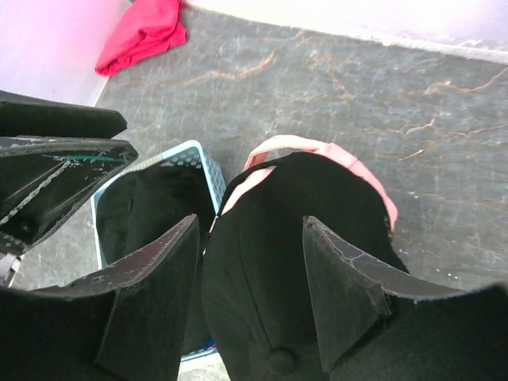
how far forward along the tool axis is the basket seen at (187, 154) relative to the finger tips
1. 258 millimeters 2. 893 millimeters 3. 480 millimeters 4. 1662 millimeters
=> 1. 258 millimeters
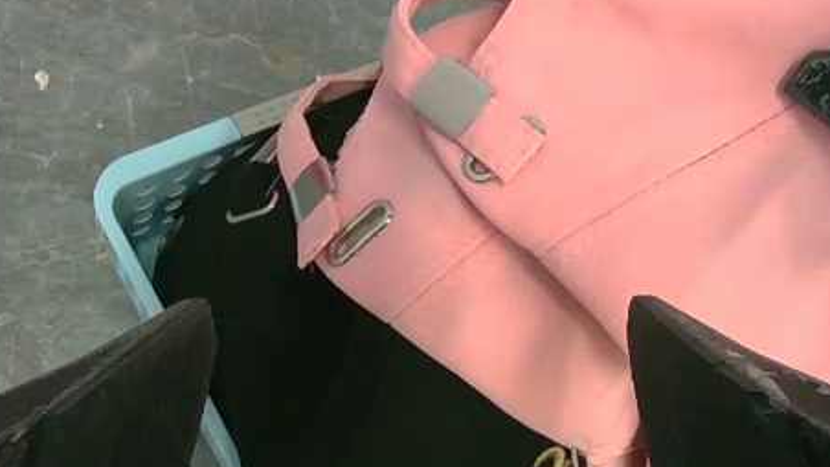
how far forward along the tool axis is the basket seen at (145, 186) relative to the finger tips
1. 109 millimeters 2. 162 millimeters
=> 1. 109 millimeters
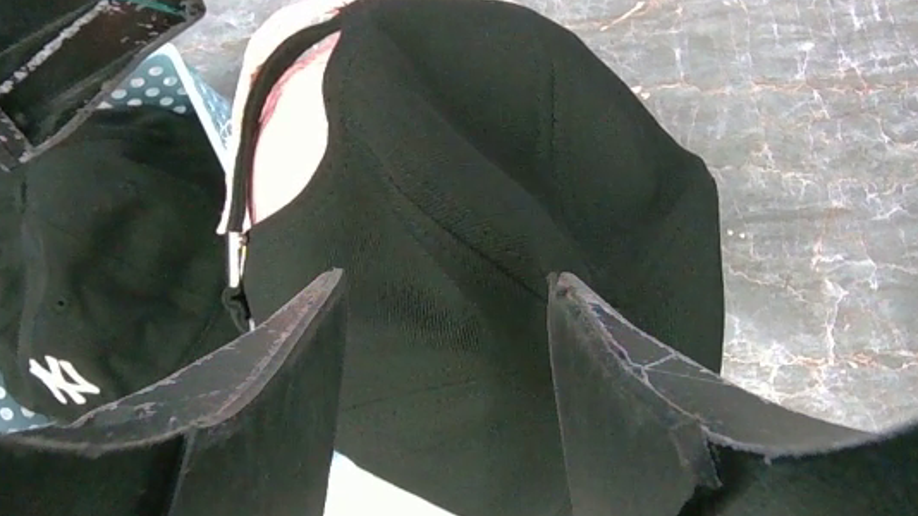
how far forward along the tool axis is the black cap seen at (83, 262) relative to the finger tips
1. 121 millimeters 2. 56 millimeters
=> 1. 121 millimeters
